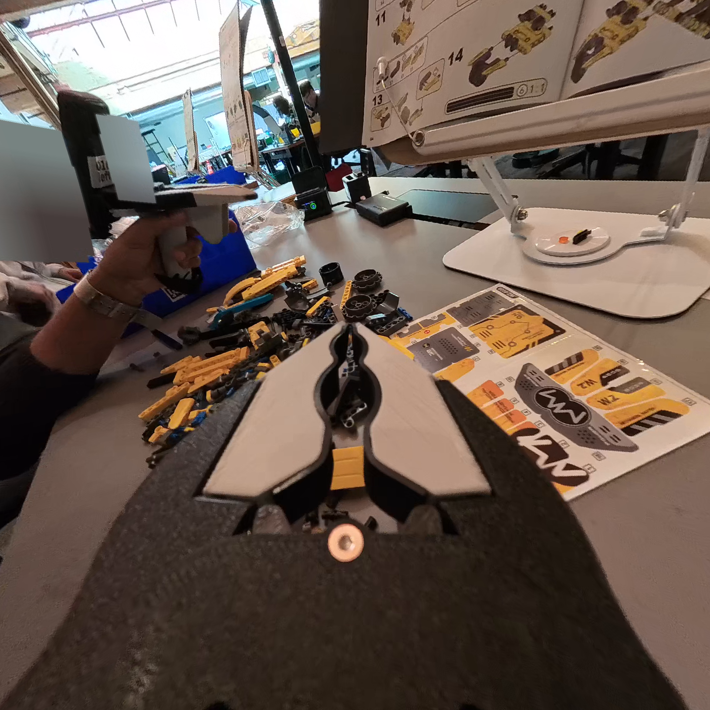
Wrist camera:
<question>Determine whether pixel (447, 24) or pixel (290, 235) is closer to the camera.</question>
<answer>pixel (447, 24)</answer>
<question>Is pixel (168, 389) nearer the camera than pixel (401, 206), or is it the reverse?</question>
<answer>pixel (168, 389)</answer>
<question>how much behind pixel (662, 116) is pixel (703, 336)</question>
<answer>4.2 cm</answer>
<question>Pixel (401, 206) and pixel (168, 389): distance?</question>
<answer>45.0 cm</answer>
<question>Depth of pixel (240, 362) from the viewer?</question>
<answer>33.0 cm</answer>
<question>What distance separates pixel (447, 24) from pixel (240, 362)?</question>
<answer>33.5 cm</answer>
